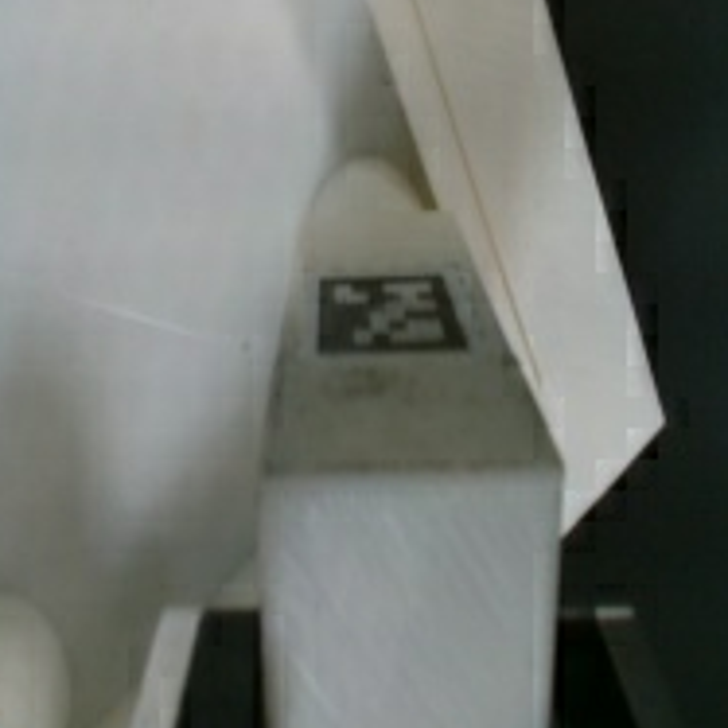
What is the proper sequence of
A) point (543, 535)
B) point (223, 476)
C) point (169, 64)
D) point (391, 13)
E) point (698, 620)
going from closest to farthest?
1. point (543, 535)
2. point (391, 13)
3. point (169, 64)
4. point (223, 476)
5. point (698, 620)

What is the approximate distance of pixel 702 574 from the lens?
17.3 cm

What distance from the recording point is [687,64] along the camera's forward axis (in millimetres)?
145

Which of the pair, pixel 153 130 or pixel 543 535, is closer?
pixel 543 535

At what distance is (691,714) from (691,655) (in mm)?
11

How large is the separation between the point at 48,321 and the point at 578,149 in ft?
0.391

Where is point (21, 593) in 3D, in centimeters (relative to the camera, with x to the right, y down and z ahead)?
(-8.7, 3.3, 15.6)

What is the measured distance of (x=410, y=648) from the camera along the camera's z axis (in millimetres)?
61

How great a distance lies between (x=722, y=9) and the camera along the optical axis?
0.144 m

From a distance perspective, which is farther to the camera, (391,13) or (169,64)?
(169,64)

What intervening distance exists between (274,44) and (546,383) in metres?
0.072

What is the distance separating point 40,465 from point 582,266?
128 mm

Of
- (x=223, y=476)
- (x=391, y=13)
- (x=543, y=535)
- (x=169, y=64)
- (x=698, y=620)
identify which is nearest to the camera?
(x=543, y=535)

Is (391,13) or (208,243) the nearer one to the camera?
(391,13)

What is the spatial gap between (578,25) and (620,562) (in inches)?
3.25

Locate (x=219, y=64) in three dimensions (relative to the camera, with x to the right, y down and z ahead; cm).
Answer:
(-3.2, -3.8, 13.5)

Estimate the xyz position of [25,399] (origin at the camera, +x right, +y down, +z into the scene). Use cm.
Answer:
(-8.1, 0.5, 14.7)

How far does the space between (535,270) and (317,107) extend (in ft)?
0.172

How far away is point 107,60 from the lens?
133 millimetres

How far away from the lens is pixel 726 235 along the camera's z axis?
0.155 meters

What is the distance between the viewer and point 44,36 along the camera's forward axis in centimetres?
13.1

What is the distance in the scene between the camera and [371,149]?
0.141 metres

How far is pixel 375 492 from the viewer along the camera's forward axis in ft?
0.191
